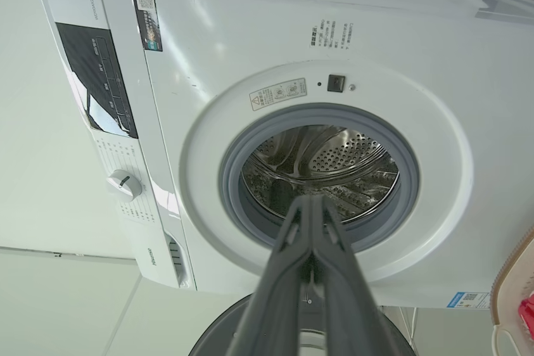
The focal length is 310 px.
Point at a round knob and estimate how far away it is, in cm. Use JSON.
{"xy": [125, 188], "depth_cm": 51.8}
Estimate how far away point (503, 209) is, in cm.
53.2
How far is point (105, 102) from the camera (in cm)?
44.1
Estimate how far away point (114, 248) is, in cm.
144.3
